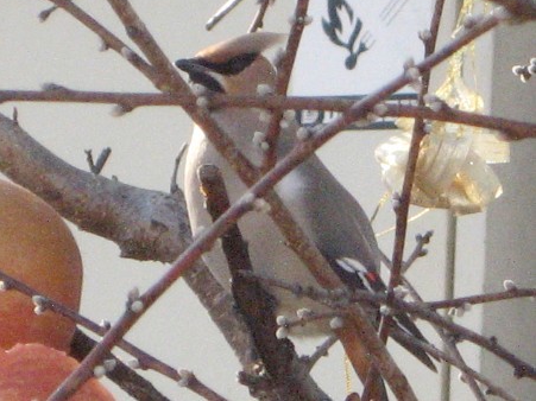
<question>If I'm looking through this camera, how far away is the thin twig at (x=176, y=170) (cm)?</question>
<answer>82.1 centimetres</answer>
